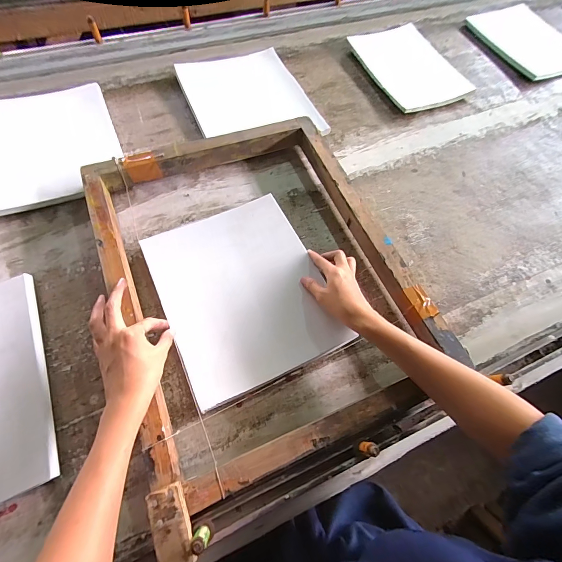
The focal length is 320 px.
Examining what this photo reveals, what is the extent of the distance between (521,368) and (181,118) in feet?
2.349

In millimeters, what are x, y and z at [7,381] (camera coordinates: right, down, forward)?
(-324, 119, 376)

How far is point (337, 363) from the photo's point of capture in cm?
44.1

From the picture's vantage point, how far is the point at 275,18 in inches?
30.56

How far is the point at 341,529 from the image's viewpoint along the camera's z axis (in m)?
0.393

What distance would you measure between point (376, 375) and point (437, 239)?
0.865 feet

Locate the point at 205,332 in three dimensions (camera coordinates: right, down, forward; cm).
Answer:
(-10.2, 7.0, 43.0)

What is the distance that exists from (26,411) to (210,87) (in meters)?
0.632

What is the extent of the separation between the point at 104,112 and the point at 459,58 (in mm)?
825

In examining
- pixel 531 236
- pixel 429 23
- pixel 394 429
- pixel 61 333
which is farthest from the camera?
pixel 429 23

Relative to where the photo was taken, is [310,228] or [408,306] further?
[310,228]

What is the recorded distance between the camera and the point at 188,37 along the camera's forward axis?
716mm

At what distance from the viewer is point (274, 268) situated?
1.565ft

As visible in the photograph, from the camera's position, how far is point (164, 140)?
0.603 m

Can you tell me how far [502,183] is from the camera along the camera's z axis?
61.3 cm

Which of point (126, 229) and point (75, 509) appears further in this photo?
point (126, 229)

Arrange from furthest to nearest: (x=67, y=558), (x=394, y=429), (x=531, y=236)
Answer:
(x=531, y=236) > (x=394, y=429) > (x=67, y=558)

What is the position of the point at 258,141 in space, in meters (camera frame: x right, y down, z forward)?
(-0.041, -0.249, 0.566)

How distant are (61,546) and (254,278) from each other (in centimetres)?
33.1

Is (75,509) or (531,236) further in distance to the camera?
(531,236)

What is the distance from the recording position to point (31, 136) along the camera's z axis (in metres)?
0.570

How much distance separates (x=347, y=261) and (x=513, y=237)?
1.062 ft

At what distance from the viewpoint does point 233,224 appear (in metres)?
0.505
